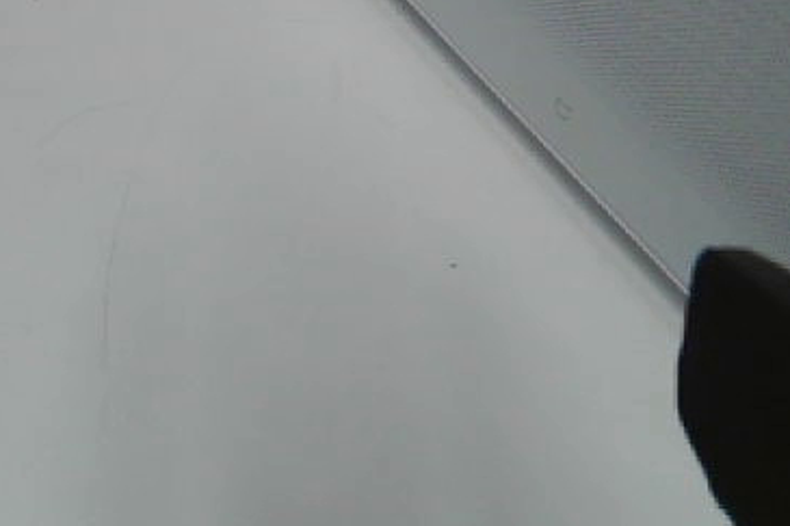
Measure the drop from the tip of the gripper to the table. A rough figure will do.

24 centimetres.

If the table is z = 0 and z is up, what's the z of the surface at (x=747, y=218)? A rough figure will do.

6 centimetres.

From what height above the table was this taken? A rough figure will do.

36 centimetres.

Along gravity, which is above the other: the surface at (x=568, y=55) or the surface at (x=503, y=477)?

The surface at (x=568, y=55).

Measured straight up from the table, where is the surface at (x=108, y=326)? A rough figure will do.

0 centimetres.

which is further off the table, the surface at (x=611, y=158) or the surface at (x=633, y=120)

The surface at (x=633, y=120).

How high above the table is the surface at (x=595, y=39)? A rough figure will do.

7 centimetres.

